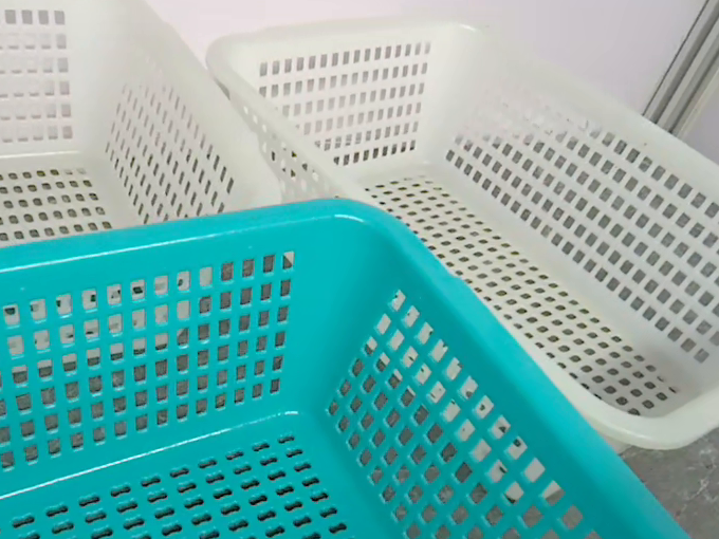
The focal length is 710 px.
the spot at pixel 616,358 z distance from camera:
0.504 m.
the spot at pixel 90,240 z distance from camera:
0.277 m.
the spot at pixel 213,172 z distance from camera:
0.391 m.
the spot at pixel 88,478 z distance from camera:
0.311 m.
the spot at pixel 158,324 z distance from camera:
0.302 m.
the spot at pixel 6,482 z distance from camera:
0.289 m.
